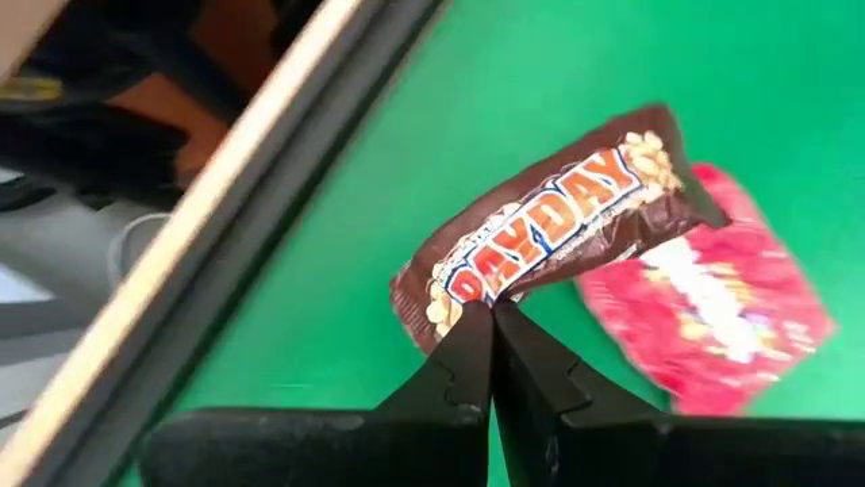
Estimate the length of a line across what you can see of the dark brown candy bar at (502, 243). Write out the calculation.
Physical size ≈ 8.4 cm
Opposite edges: (391, 292), (686, 163)
Size in pixels = √((686 − 391)² + (292 − 163)²) = 322 px
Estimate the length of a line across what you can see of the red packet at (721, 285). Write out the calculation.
Physical size ≈ 7.4 cm
Opposite edges: (632, 360), (778, 239)
Size in pixels = √((778 − 632)² + (360 − 239)²) = 190 px
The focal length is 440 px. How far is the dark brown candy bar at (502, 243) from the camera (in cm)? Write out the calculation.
Distance = focal length × physical size / size in pixels = 440 × 8.4 / 322 = 11.5 cm
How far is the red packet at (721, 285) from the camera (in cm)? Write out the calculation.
Distance = focal length × physical size / size in pixels = 440 × 7.4 / 190 = 17.1 cm
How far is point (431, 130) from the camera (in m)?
0.164
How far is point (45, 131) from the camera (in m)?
0.522
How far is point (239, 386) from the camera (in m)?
0.151
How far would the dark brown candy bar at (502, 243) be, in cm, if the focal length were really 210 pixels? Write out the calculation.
Distance = focal length × physical size / size in pixels = 210 × 8.4 / 322 = 5.5 cm
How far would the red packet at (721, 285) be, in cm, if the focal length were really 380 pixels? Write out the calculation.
Distance = focal length × physical size / size in pixels = 380 × 7.4 / 190 = 14.8 cm
